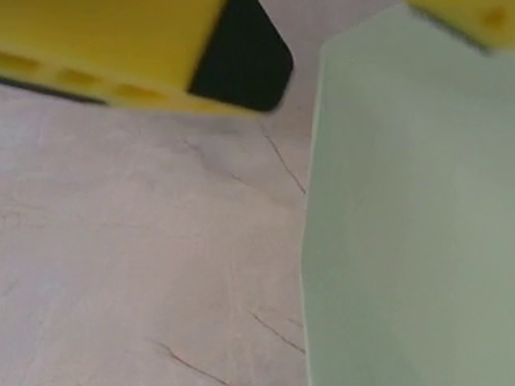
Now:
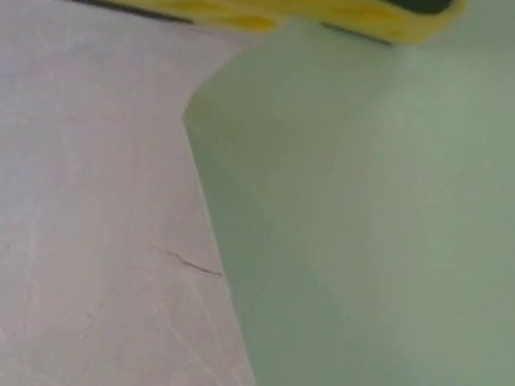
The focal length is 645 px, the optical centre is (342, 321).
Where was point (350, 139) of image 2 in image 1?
[335, 281]
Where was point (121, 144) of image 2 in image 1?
[148, 251]
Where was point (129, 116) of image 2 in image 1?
[161, 231]
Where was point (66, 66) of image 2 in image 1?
[122, 185]
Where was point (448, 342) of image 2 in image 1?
out of view
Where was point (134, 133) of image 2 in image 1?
[161, 244]
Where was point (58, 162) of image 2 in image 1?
[92, 256]
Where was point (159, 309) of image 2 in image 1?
out of view
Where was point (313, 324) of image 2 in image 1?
out of view
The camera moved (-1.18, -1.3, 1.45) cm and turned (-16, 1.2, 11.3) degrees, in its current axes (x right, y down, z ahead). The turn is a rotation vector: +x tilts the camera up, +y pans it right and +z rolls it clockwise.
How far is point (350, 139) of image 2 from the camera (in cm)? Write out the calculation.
Match in image 1: (335, 281)
Lens distortion: small
Without the rotation = (335, 281) rotated by (16, -1.2, -11.3) degrees = (294, 97)
Parallax in x = 294 - 350 = -56 px
Pixels from centre = 294 - 342 = -48 px
Depth = (focal length * move right - pixels from centre * move ahead) / parallax = (645 * (-1.18) - (-48) * 1.45) / (-56) = (-761.1 - (-69.6)) / (-56) = -691.5 / (-56) = 12.3 cm
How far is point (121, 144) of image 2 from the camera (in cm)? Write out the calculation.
Match in image 1: (148, 251)
Lens distortion: small
Without the rotation = (148, 251) rotated by (16, -1.2, -11.3) degrees = (91, 103)
Parallax in y = 103 - 144 = -41 px
Pixels from centre = 103 - 321 = -218 px
Depth = (focal length * move down - pixels from centre * move ahead) / parallax = (645 * (-1.3) - (-218) * 1.45) / (-41) = (-838.5 - (-316.1)) / (-41) = -522.4 / (-41) = 12.7 cm
